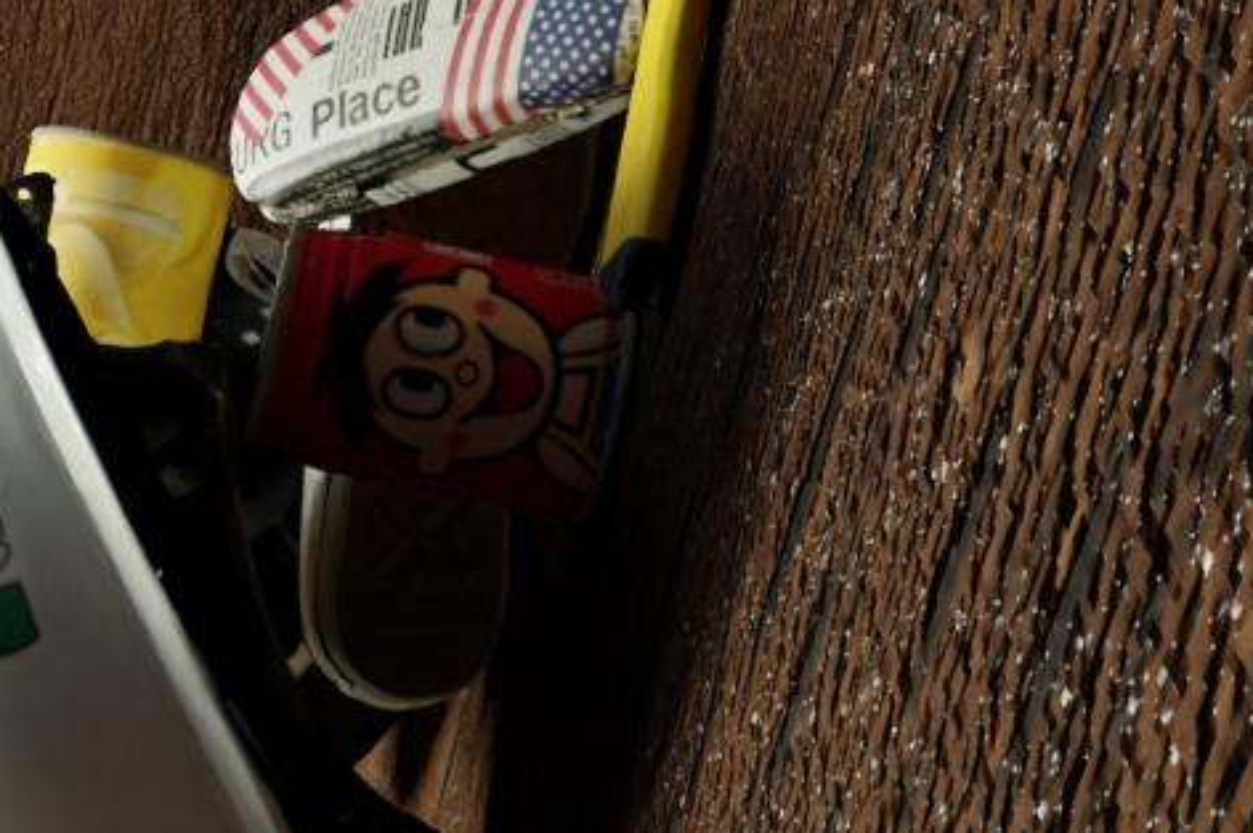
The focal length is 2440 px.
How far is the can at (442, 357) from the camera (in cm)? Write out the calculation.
Edge pixels: (265, 334), (619, 411)
Real span parallel to the image plane: about 9.6 cm
Apparent span = sqrt((619 - 265)^2 + (411 - 334)^2) = 362 px
Distance = focal length * real span / apparent span = 2440 * 9.6 / 362 = 64.7 cm
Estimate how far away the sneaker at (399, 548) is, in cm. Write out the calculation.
Edge pixels: (494, 167), (373, 711)
Real span parallel to the image plane: about 18.2 cm
Apparent span = sqrt((494 - 373)^2 + (711 - 167)^2) = 557 px
Distance = focal length * real span / apparent span = 2440 * 18.2 / 557 = 79.7 cm
